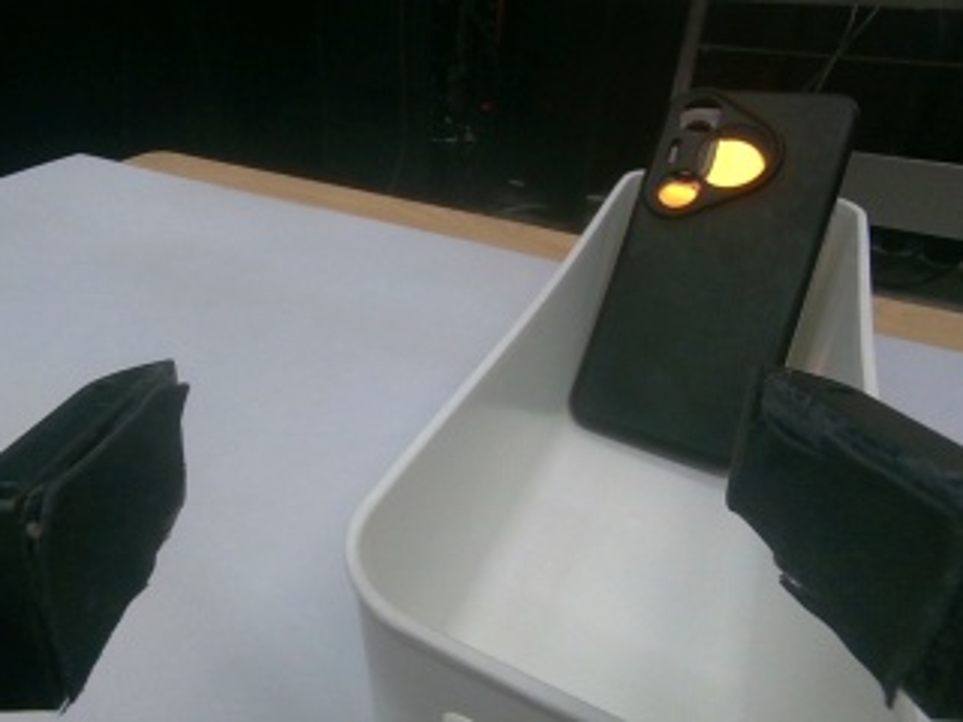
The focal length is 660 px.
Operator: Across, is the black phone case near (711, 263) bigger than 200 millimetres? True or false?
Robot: False
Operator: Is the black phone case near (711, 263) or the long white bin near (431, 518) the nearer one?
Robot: I'd say the long white bin.
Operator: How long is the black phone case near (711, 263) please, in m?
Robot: About 0.163 metres.
